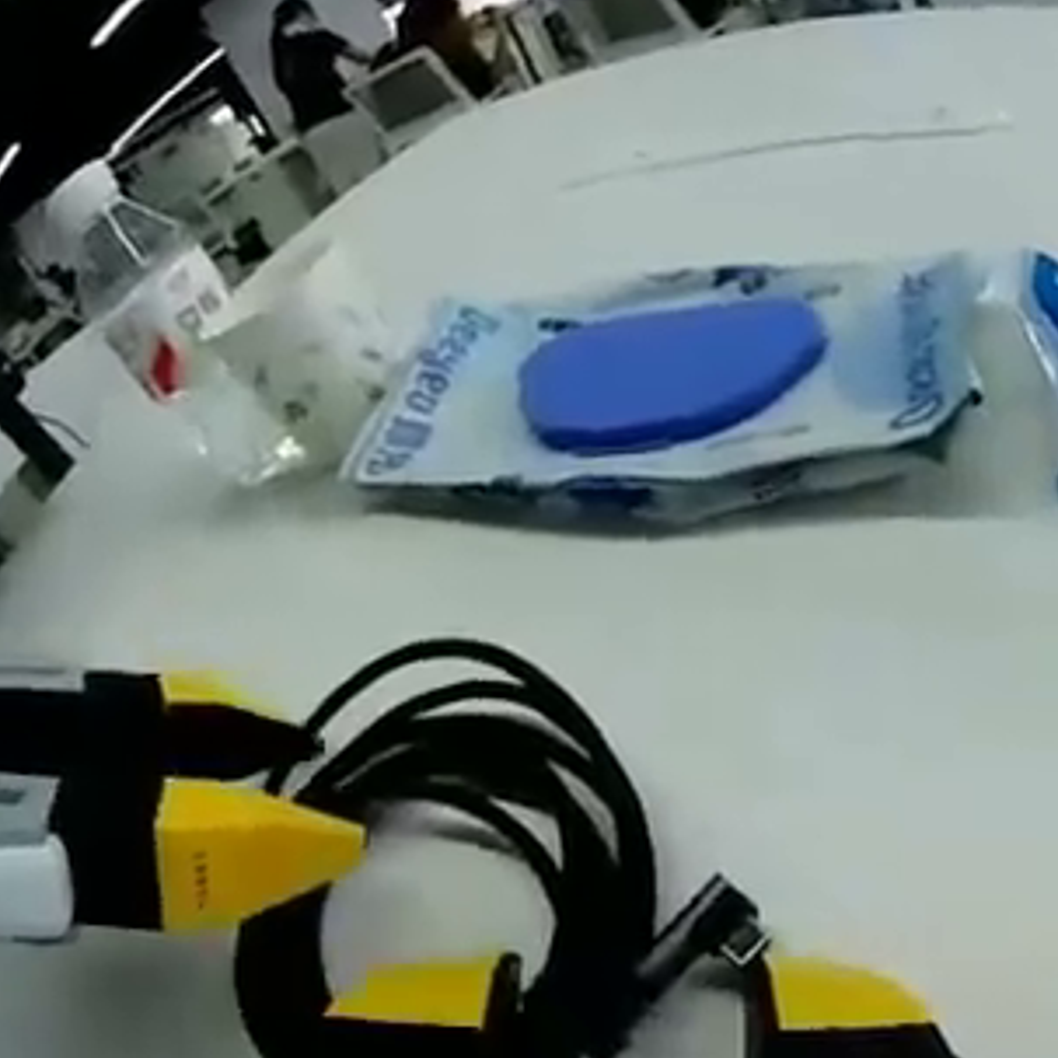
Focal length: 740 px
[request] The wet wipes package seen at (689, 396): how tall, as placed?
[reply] approx. 26 millimeters
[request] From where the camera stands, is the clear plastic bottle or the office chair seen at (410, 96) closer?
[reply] the clear plastic bottle
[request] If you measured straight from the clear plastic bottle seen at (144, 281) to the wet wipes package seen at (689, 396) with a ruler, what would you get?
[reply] approx. 232 millimeters
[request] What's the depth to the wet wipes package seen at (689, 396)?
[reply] approx. 210 millimeters
